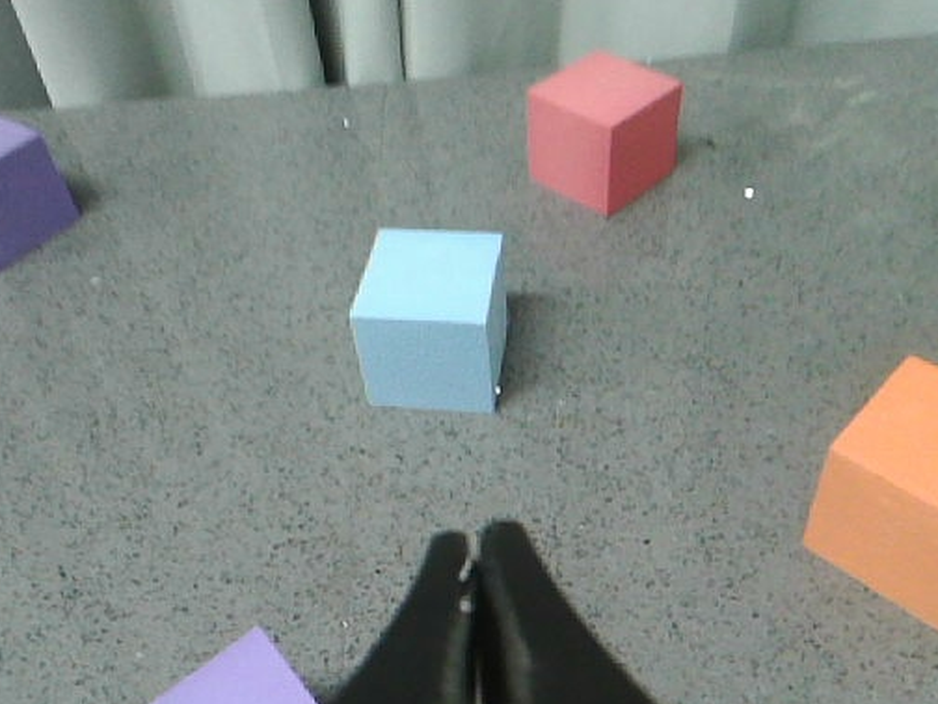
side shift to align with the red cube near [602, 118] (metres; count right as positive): 0.063
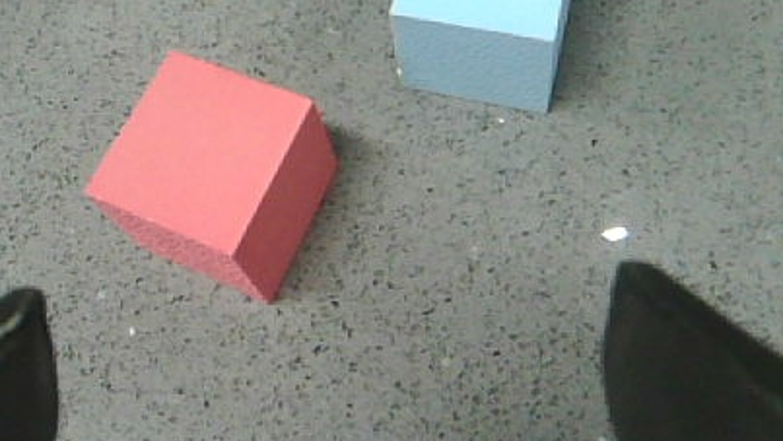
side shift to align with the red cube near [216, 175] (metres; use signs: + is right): -0.040
